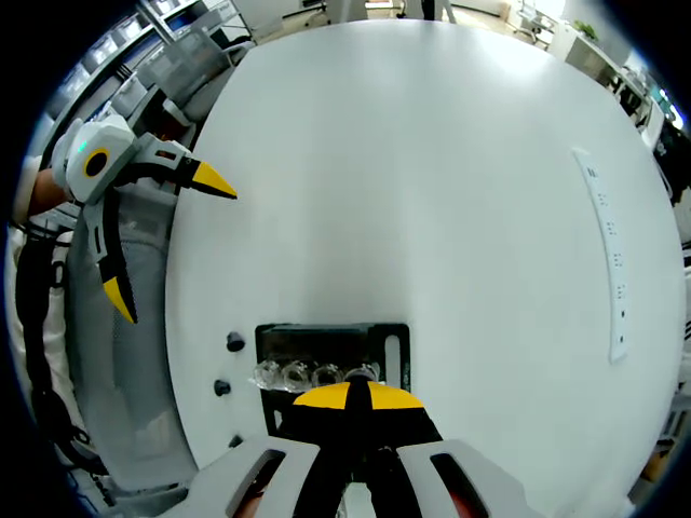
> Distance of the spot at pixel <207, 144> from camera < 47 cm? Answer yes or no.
Yes
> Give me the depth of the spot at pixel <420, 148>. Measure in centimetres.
20.6 cm
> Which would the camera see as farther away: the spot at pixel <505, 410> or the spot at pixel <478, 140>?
The spot at pixel <478, 140>
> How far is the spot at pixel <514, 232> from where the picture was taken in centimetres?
18.2 cm
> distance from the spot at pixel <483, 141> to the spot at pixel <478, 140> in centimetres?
0.5 cm
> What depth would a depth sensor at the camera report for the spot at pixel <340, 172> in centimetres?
21.3 cm
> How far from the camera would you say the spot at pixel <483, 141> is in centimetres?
19.9 cm
